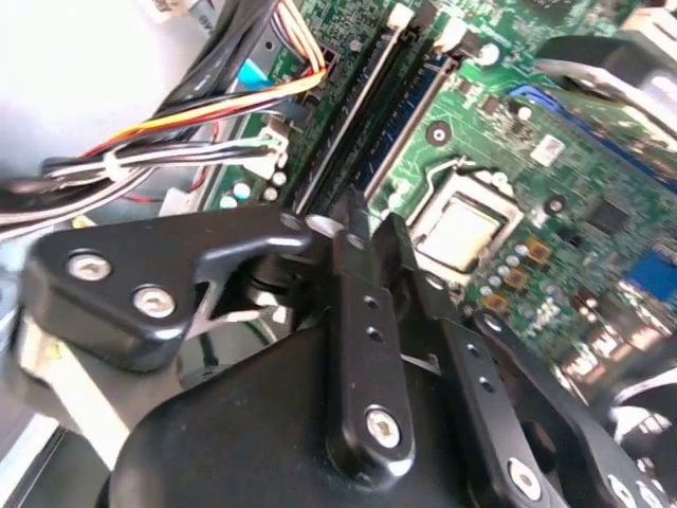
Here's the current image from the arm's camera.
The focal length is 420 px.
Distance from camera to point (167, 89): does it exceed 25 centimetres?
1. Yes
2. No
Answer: 2
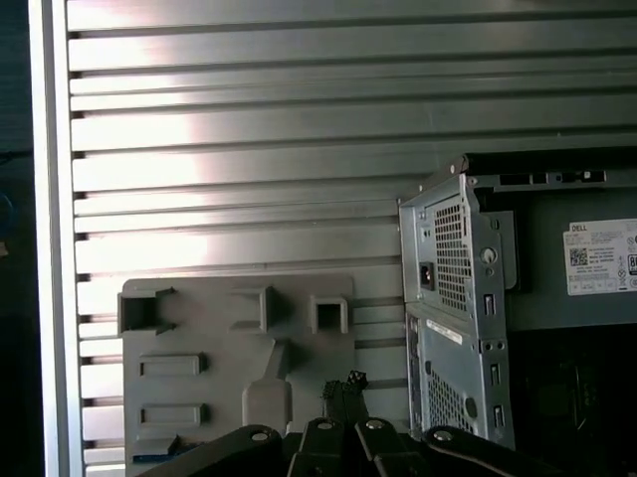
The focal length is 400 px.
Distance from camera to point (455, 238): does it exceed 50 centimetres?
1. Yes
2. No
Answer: 2
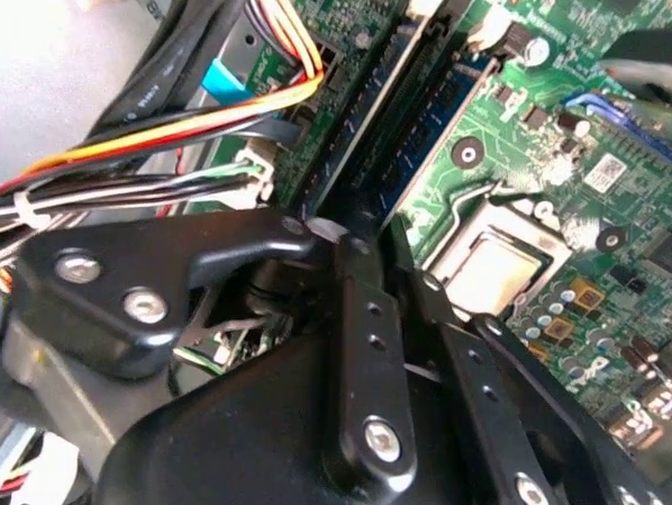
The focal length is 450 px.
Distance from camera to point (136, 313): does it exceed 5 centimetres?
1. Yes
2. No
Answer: 1
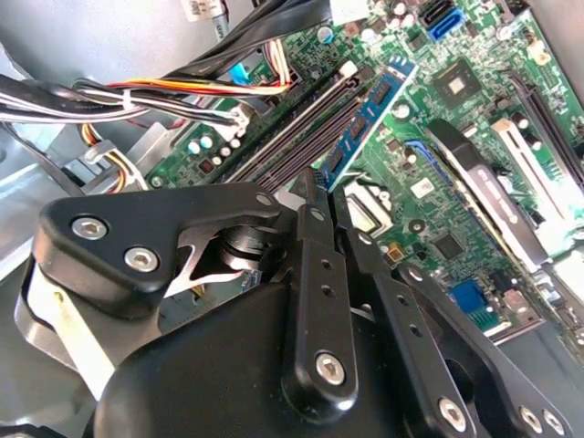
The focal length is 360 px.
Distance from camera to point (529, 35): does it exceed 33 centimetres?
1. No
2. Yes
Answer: 1
